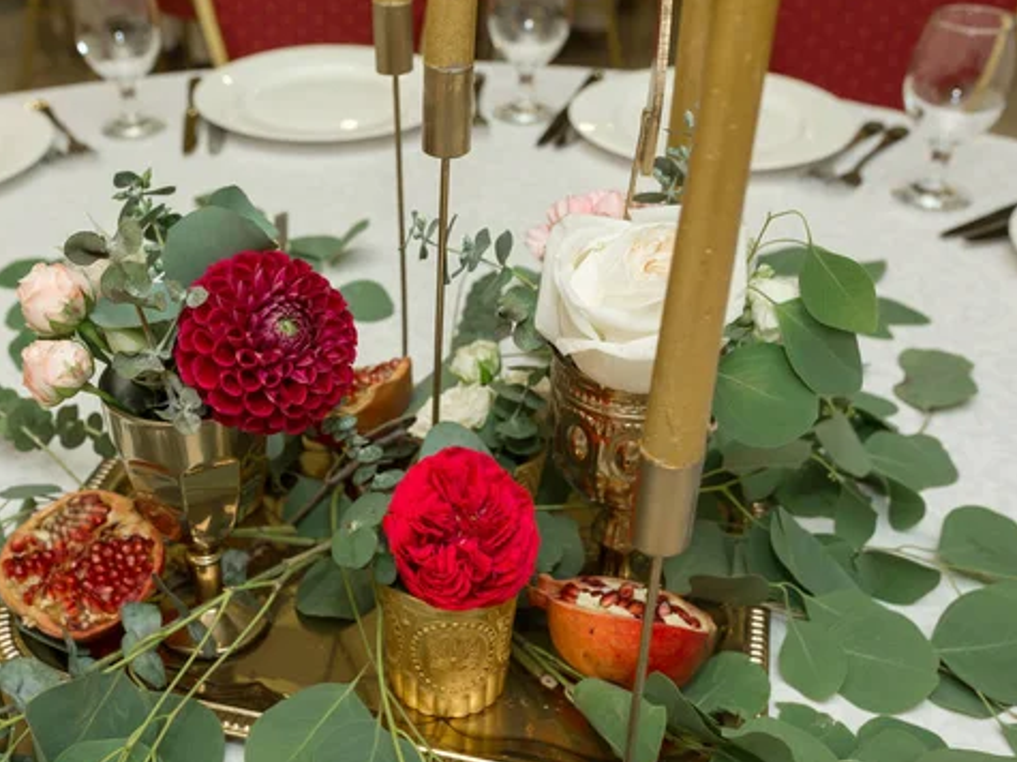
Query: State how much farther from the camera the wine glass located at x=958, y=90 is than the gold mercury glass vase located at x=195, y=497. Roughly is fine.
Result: 17 inches
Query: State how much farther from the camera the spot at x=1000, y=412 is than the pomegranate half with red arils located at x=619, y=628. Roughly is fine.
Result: 10 inches
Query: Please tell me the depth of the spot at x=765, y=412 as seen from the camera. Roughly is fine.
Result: 37 inches
